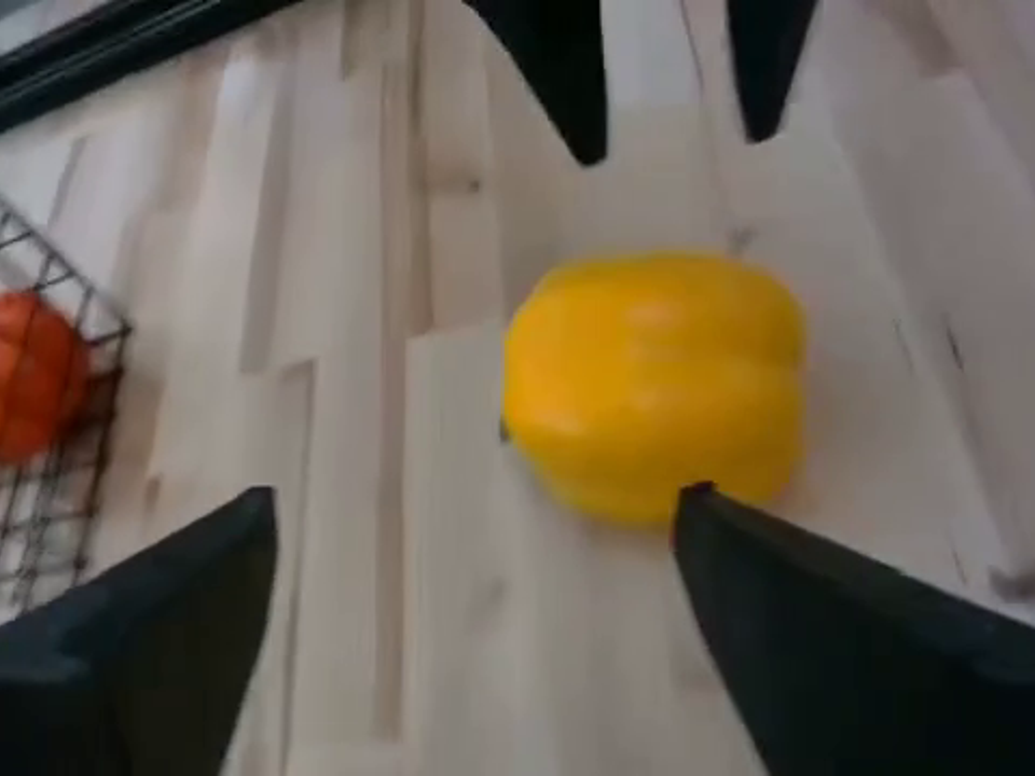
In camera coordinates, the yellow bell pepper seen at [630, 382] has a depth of 0.18 metres.
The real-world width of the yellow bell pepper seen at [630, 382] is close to 0.08 metres.
